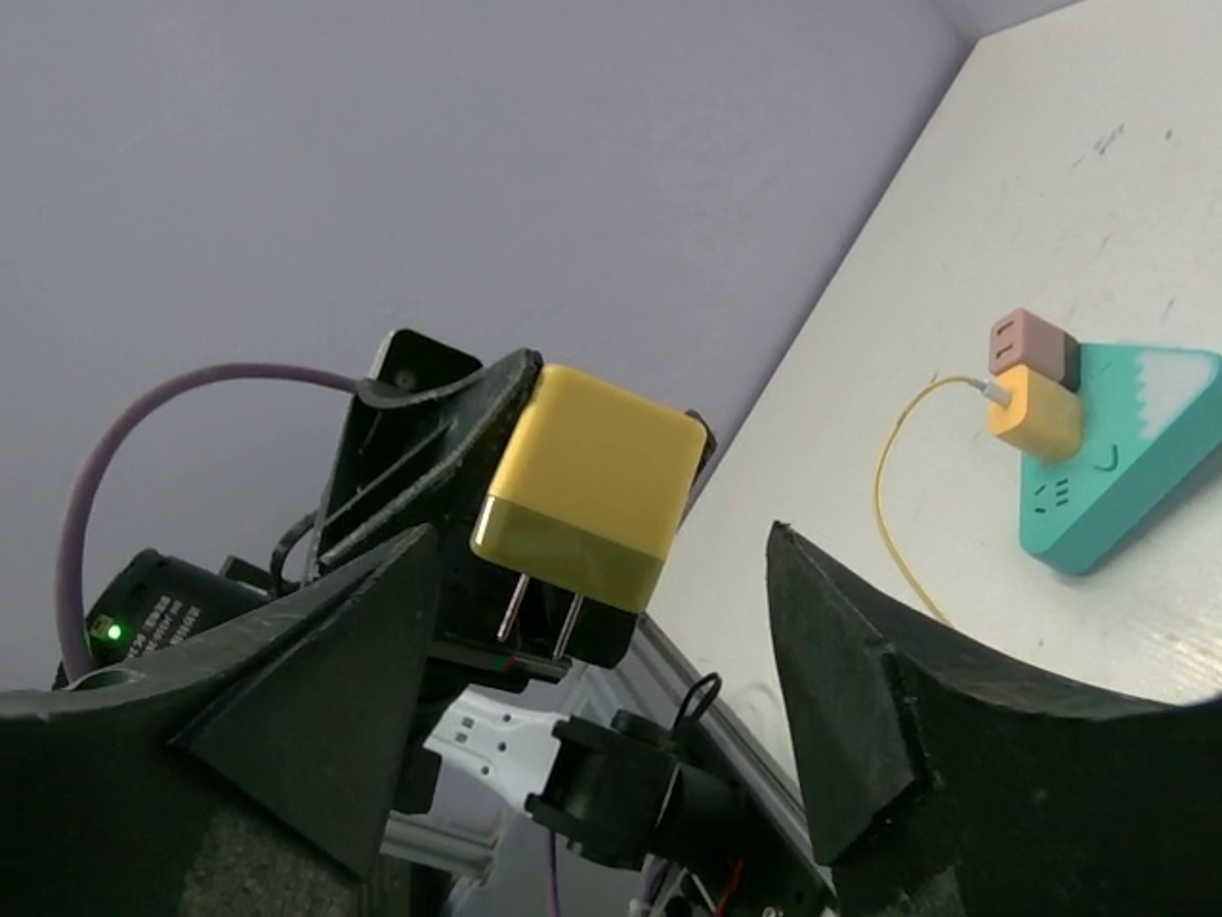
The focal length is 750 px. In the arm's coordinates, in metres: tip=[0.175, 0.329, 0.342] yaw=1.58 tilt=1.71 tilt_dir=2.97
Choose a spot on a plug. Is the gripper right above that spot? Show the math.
Plug: pixel (583, 488)
Spot straight below the gripper: (635, 567)
Offset right in the picture ≈ 0.001 m
Offset up in the picture ≈ 0.012 m
Picture right, in the arm's axes = (cos(yaw), sin(yaw)) = (cos(1.58), sin(1.58)) = (-0.009, 1.000)
Picture up, in the arm's axes = (-sin(yaw), cos(yaw)) = (-1.000, -0.009)
Move = offset right × picture right + offset up × picture up = 0.001 × (-0.009, 1.000) + 0.012 × (-1.000, -0.009) = (-0.012, 0.001) m
New position = tip + move = (0.175, 0.329) + (-0.012, 0.001) = (0.163, 0.330) m
Distance to move = √((-0.012)² + 0.001²) = 0.012 m
Lined up (within 0.02 m)? 0.012 < 0.02, so yes
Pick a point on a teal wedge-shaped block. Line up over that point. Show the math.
Teal wedge-shaped block: pixel (1127, 480)
Spot straight below the gripper: (635, 567)
Offset right in the picture ≈ 0.049 m
Offset up in the picture ≈ 0.191 m
Picture right, in the arm's axes = (cos(yaw), sin(yaw)) = (cos(1.58), sin(1.58)) = (-0.009, 1.000)
Picture up, in the arm's axes = (-sin(yaw), cos(yaw)) = (-1.000, -0.009)
Move = offset right × picture right + offset up × picture up = 0.049 × (-0.009, 1.000) + 0.191 × (-1.000, -0.009) = (-0.191, 0.047) m
New position = tip + move = (0.175, 0.329) + (-0.191, 0.047) = (-0.016, 0.376) m
Distance to move = √((-0.191)² + 0.047²) = 0.197 m
Lined up to begin with (within 0.02 m)? 0.197 ≥ 0.02, so no
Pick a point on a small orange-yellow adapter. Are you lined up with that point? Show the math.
Small orange-yellow adapter: pixel (1035, 409)
Spot straight below the gripper: (635, 567)
Offset right in the picture ≈ 0.039 m
Offset up in the picture ≈ 0.234 m
Picture right, in the arm's axes = (cos(yaw), sin(yaw)) = (cos(1.58), sin(1.58)) = (-0.009, 1.000)
Picture up, in the arm's axes = (-sin(yaw), cos(yaw)) = (-1.000, -0.009)
Move = offset right × picture right + offset up × picture up = 0.039 × (-0.009, 1.000) + 0.234 × (-1.000, -0.009) = (-0.234, 0.037) m
New position = tip + move = (0.175, 0.329) + (-0.234, 0.037) = (-0.059, 0.366) m
Distance to move = √((-0.234)² + 0.037²) = 0.237 m
Lined up (within 0.02 m)? 0.237 ≥ 0.02, so no
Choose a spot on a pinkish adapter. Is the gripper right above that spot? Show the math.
Pinkish adapter: pixel (1032, 344)
Spot straight below the gripper: (635, 567)
Offset right in the picture ≈ 0.060 m
Offset up in the picture ≈ 0.274 m
Picture right, in the arm's axes = (cos(yaw), sin(yaw)) = (cos(1.58), sin(1.58)) = (-0.009, 1.000)
Picture up, in the arm's axes = (-sin(yaw), cos(yaw)) = (-1.000, -0.009)
Move = offset right × picture right + offset up × picture up = 0.060 × (-0.009, 1.000) + 0.274 × (-1.000, -0.009) = (-0.275, 0.058) m
New position = tip + move = (0.175, 0.329) + (-0.275, 0.058) = (-0.100, 0.387) m
Distance to move = √((-0.275)² + 0.058²) = 0.281 m
Lined up (within 0.02 m)? 0.281 ≥ 0.02, so no
